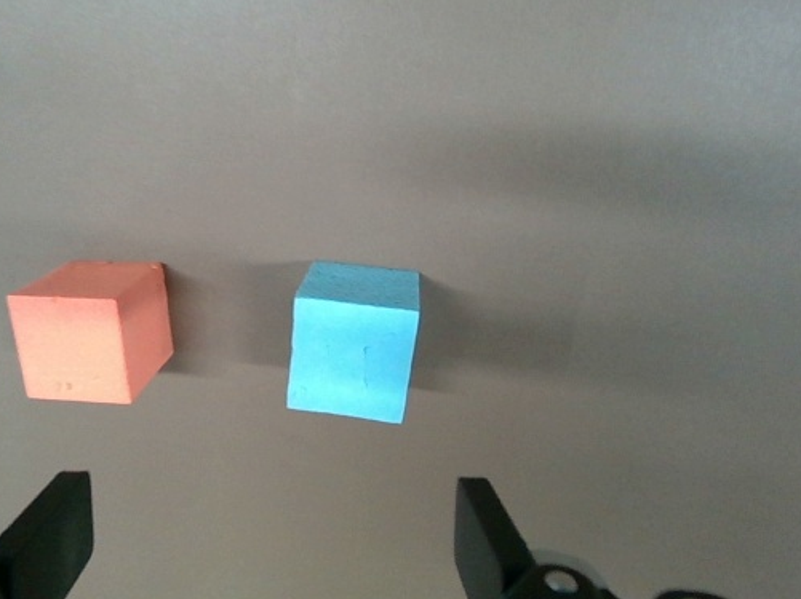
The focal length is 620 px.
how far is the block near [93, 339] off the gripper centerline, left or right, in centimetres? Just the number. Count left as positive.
+10.1
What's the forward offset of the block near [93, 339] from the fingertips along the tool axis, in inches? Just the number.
5.9
